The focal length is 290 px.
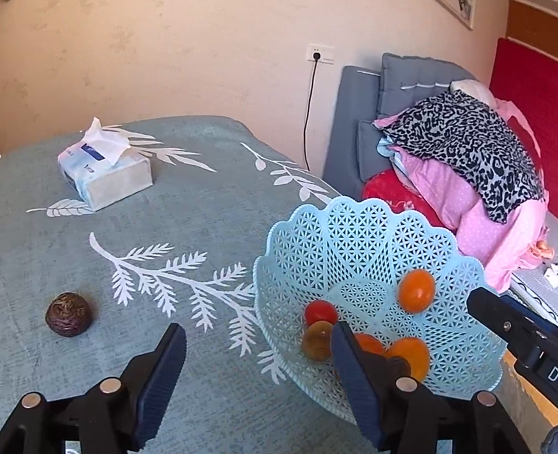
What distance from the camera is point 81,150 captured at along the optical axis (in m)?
0.319

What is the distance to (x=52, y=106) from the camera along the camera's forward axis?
2.435ft

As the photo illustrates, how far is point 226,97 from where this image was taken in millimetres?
1152

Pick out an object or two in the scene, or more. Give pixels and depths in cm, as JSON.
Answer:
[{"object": "dark wrinkled fruit", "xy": [68, 313], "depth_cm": 17.0}, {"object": "orange", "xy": [416, 290], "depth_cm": 23.0}, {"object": "counter", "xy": [24, 262], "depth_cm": 21.4}, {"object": "brownish-green round fruit", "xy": [317, 342], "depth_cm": 18.7}, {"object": "tissue box", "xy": [105, 174], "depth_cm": 28.8}, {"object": "red tomato", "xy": [320, 312], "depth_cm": 21.1}]

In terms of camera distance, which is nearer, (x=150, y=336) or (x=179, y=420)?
(x=179, y=420)

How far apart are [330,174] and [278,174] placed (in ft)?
4.327

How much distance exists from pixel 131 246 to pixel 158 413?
0.743ft

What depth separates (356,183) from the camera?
1547mm

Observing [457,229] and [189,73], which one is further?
[457,229]

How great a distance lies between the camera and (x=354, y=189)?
1.561m

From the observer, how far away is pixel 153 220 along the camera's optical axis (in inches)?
11.84

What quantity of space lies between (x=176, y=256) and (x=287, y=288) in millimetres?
112

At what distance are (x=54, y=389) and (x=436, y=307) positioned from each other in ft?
1.088

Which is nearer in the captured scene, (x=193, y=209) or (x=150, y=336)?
(x=150, y=336)

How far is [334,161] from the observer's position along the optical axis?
5.344ft

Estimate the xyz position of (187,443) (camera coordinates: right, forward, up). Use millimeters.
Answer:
(-55, 136, -133)

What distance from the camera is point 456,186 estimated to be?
1072mm

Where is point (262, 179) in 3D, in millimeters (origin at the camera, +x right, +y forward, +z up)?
(-23, 405, 66)
